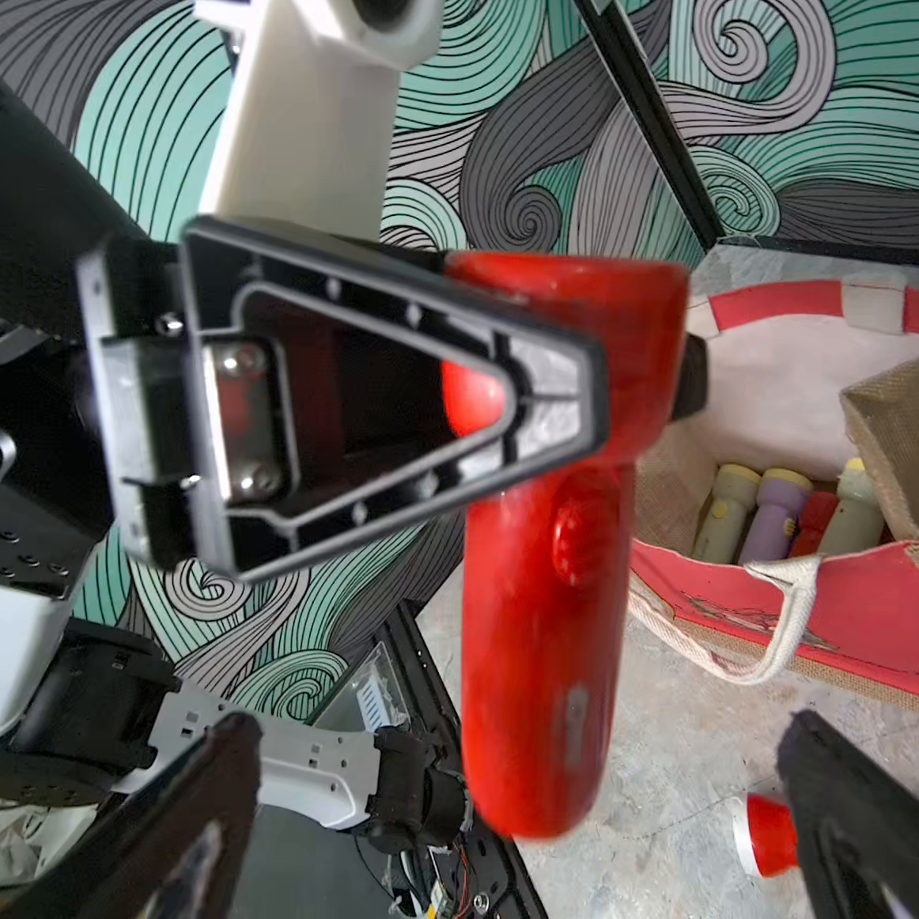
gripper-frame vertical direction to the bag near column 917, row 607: down
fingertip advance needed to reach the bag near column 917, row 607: 15.6 cm
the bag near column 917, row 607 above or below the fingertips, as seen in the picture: above
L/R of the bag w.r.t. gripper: right
